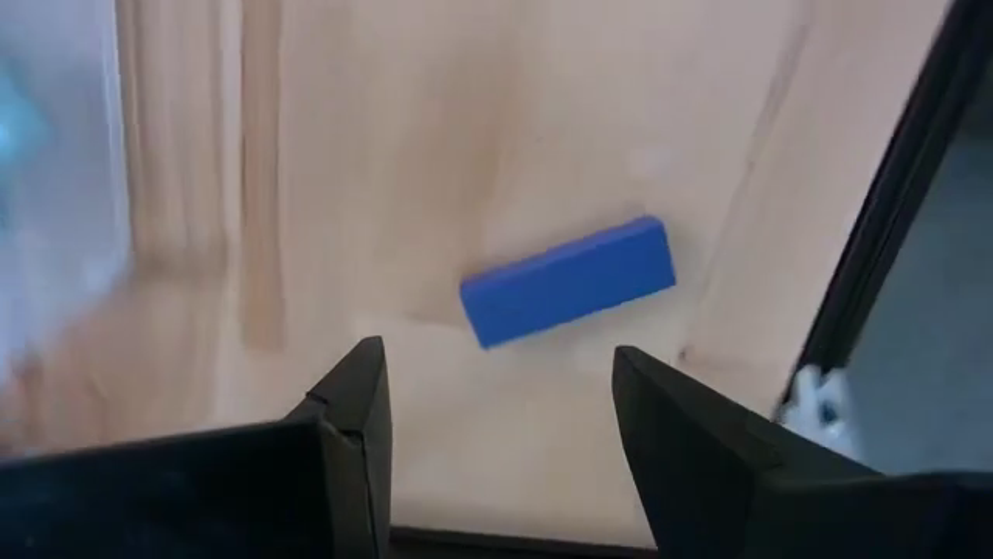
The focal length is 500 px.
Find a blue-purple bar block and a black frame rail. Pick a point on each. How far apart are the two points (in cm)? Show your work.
Blue-purple bar block: at (567, 280), depth ≈ 18.1 cm
Black frame rail: at (899, 202), depth ≈ 18.7 cm
Offset across the image ≈ 12.9 cm
Depth offset = 18.7 - 18.1 = 0.6 cm
Distance = sqrt(offset across the image^2 + depth offset^2) = sqrt(12.9^2 + 0.6^2) = 12.9 cm
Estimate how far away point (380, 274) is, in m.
0.191
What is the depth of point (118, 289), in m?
0.186
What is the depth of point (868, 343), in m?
0.210
